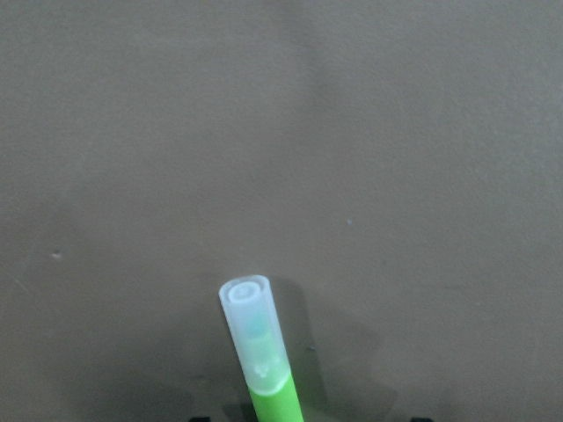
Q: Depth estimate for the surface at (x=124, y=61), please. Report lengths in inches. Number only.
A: 4.2
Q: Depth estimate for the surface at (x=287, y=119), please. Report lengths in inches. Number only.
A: 4.4
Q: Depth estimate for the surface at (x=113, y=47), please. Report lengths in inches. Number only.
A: 4.1
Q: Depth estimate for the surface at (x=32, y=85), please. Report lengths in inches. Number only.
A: 4.2
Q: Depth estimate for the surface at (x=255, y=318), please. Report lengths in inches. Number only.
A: 5.0
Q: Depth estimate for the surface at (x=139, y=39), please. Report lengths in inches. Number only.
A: 4.1
